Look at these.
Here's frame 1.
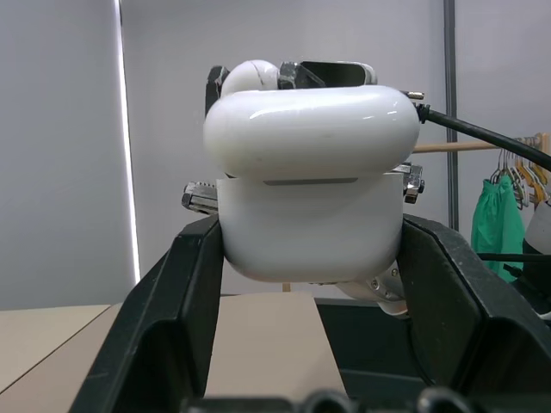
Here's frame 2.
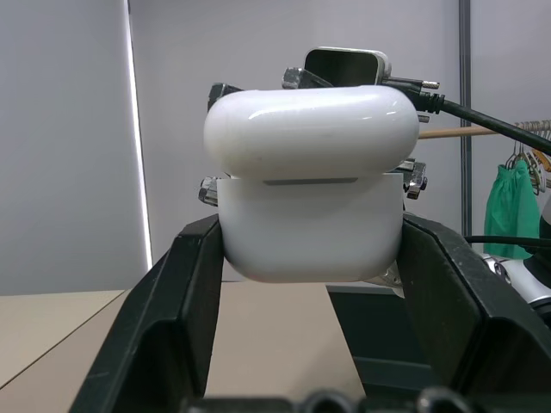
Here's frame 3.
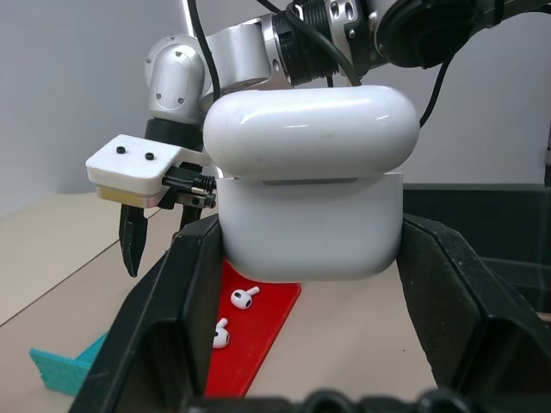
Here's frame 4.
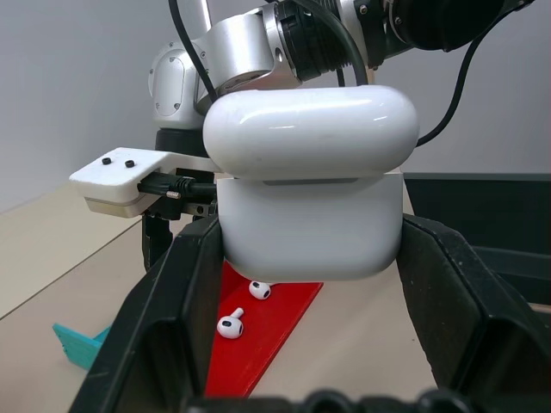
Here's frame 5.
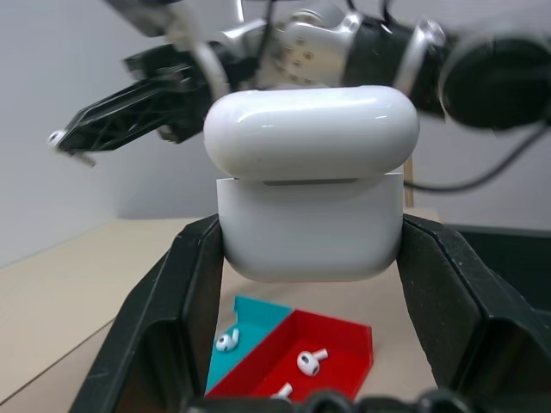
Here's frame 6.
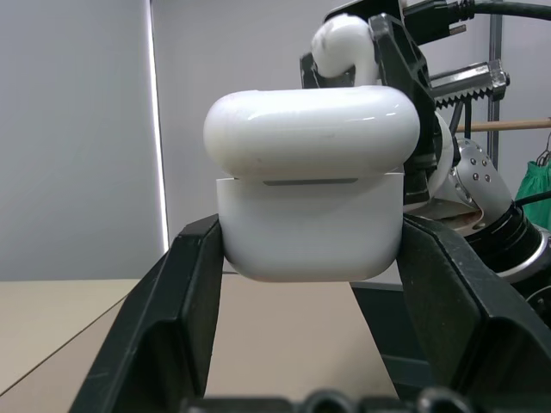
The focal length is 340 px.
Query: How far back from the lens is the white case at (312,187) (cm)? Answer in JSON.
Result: {"estimate_cm": 8.7}
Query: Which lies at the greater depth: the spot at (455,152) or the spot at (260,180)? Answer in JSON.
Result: {"estimate": "spot at (455,152)"}
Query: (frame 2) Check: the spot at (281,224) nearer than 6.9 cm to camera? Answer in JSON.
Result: {"estimate": false}
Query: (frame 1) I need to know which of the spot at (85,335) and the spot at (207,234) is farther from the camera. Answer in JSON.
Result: {"estimate": "spot at (85,335)"}
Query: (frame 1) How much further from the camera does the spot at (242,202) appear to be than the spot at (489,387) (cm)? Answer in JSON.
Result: {"estimate_cm": 2.7}
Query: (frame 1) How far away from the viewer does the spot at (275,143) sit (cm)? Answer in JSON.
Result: {"estimate_cm": 7.3}
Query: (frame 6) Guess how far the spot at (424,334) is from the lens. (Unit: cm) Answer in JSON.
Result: {"estimate_cm": 7.7}
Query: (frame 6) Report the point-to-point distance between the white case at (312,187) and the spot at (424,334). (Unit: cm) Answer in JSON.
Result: {"estimate_cm": 4.4}
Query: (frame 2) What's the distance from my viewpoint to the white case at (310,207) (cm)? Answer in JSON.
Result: {"estimate_cm": 8.7}
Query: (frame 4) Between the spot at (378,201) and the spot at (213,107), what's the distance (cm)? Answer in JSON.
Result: {"estimate_cm": 4.6}
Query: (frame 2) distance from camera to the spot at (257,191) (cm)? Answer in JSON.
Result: {"estimate_cm": 8.8}
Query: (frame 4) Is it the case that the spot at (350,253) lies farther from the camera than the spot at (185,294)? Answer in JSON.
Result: {"estimate": true}
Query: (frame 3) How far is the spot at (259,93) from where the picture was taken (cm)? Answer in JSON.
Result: {"estimate_cm": 7.6}
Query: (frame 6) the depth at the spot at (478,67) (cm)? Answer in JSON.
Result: {"estimate_cm": 13.2}
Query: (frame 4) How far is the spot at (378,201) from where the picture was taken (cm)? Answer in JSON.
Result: {"estimate_cm": 8.5}
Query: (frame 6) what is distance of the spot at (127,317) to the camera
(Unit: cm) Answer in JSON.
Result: {"estimate_cm": 6.2}
